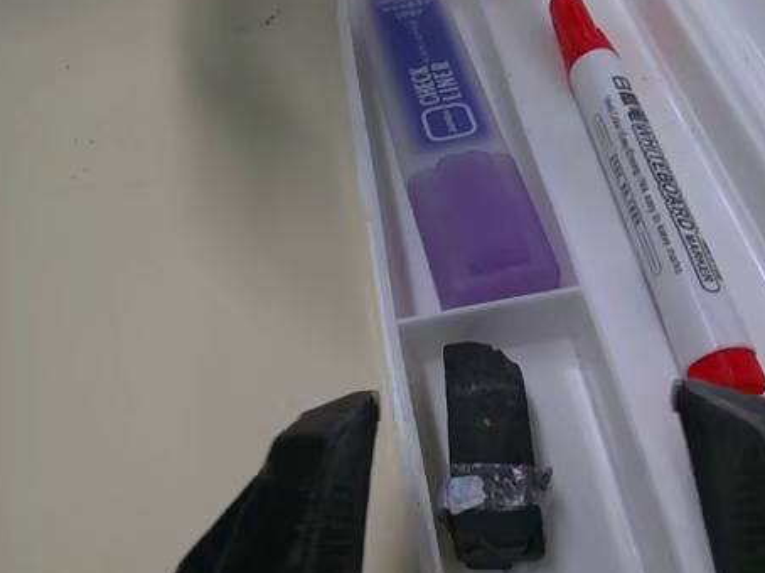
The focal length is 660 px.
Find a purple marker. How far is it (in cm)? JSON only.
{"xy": [479, 226], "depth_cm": 14.6}
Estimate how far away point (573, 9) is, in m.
0.178
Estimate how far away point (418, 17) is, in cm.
17.3
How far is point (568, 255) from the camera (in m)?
0.146
